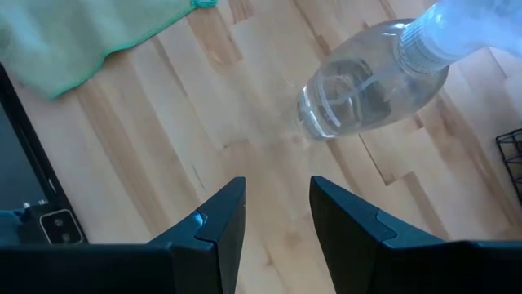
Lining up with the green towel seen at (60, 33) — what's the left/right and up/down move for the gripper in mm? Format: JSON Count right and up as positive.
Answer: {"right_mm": -254, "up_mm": 70}
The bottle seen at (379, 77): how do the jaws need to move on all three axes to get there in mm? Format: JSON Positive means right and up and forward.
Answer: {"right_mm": 67, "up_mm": 36, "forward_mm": 82}
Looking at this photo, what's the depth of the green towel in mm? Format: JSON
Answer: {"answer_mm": 319}
